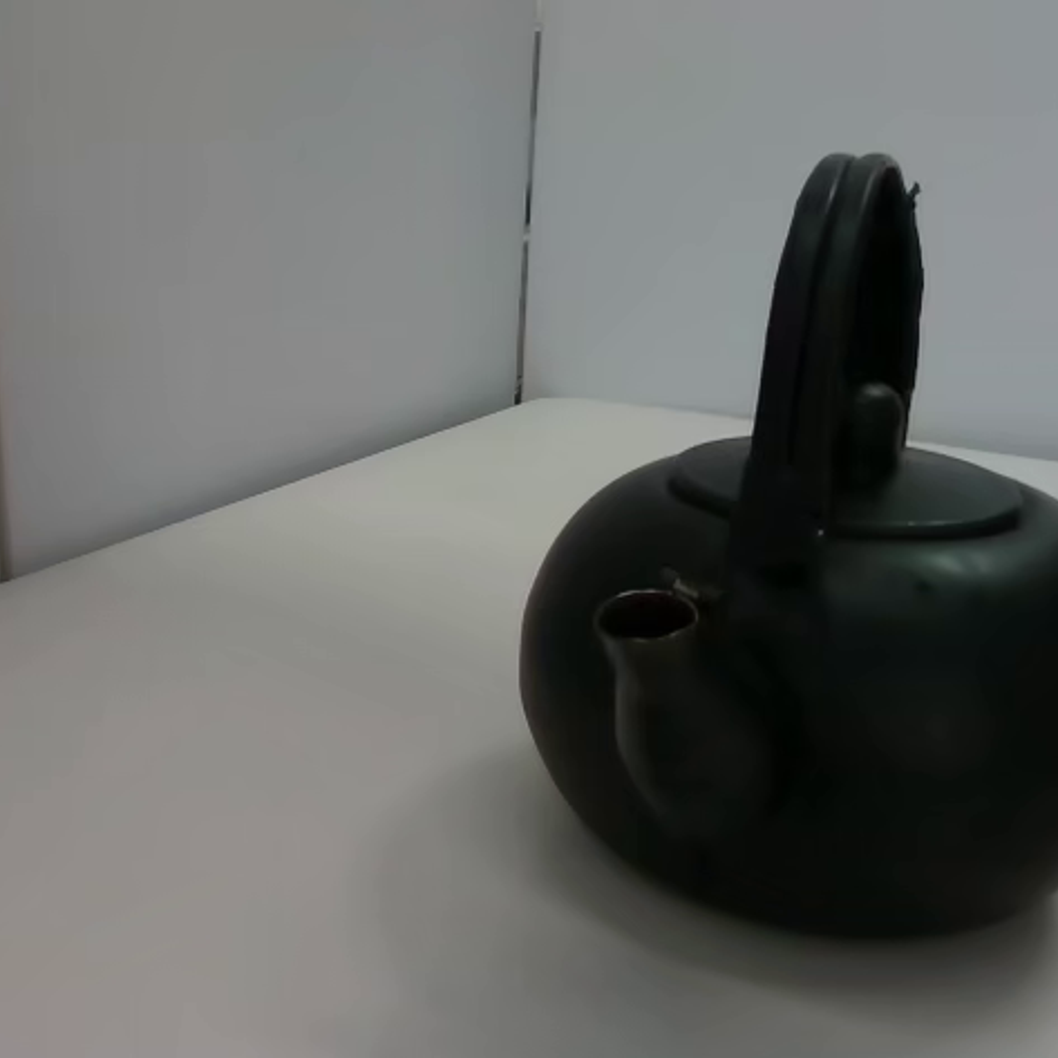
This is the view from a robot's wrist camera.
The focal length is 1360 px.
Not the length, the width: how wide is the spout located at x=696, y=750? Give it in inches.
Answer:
around 1 inch
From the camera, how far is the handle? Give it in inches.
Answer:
around 10 inches
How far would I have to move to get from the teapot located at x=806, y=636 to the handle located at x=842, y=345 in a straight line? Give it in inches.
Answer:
around 2 inches
